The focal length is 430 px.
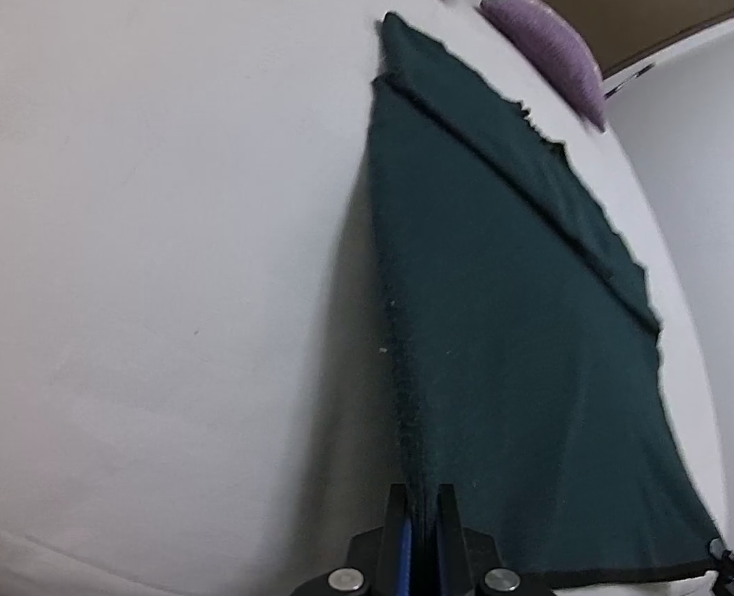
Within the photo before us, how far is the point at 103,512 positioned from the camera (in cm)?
10.2

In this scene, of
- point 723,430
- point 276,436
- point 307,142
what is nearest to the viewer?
point 276,436

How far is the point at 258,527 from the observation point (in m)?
0.130

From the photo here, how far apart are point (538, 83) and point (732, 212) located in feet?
4.633

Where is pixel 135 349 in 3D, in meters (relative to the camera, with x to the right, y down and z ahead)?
(-0.081, 0.014, 0.133)

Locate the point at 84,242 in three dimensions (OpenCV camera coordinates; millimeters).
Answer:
(-107, -27, 136)

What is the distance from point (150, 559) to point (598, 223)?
22.82 inches

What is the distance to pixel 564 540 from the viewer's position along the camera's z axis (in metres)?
0.198

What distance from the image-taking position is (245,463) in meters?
0.138

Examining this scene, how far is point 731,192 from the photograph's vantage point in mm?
1444

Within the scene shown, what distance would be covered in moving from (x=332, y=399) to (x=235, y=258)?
0.235 feet

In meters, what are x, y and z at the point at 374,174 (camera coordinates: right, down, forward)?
(0.003, -0.075, 0.253)

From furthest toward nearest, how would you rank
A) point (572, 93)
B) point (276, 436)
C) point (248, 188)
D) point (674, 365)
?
point (572, 93), point (674, 365), point (248, 188), point (276, 436)

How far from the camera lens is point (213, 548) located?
0.117 meters

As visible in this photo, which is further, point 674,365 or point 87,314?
point 674,365

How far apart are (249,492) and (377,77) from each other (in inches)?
12.47

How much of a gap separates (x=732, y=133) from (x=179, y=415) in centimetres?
257.4

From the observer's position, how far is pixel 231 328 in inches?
6.30

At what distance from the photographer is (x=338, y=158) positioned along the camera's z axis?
0.247 m

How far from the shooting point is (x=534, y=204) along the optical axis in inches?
15.19

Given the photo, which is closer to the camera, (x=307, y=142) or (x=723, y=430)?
(x=307, y=142)

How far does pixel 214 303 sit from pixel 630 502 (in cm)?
33.1

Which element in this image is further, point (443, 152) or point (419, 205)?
point (443, 152)
